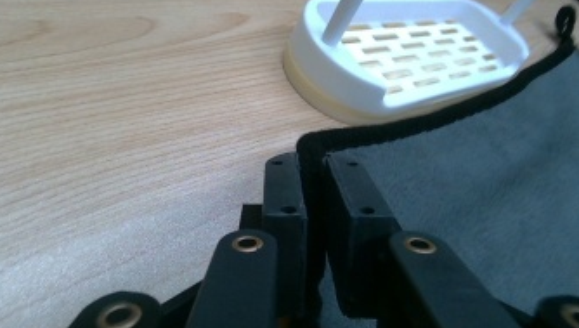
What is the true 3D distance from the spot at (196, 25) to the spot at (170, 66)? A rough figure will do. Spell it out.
three centimetres
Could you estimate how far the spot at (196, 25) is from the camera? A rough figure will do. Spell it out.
eighteen centimetres
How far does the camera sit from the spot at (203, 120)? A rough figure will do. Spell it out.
fifteen centimetres
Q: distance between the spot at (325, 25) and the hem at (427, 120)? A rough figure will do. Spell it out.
seven centimetres
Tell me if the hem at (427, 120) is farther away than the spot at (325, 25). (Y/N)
Y
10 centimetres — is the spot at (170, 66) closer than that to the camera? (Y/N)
N
